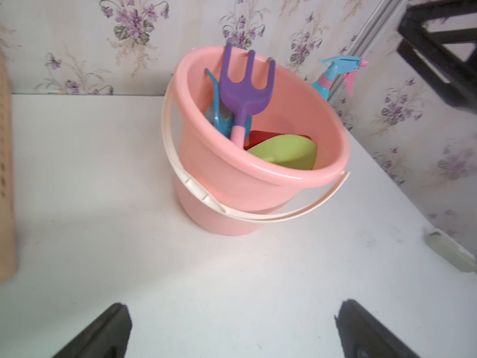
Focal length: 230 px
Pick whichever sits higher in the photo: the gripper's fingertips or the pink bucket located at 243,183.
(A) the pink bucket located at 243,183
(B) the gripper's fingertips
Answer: (A) the pink bucket located at 243,183
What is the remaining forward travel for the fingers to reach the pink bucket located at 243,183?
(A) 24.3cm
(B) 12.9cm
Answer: (B) 12.9cm
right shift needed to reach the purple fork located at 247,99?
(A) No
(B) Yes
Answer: (B) Yes
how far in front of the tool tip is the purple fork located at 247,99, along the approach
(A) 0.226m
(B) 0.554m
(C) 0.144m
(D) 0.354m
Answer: (A) 0.226m
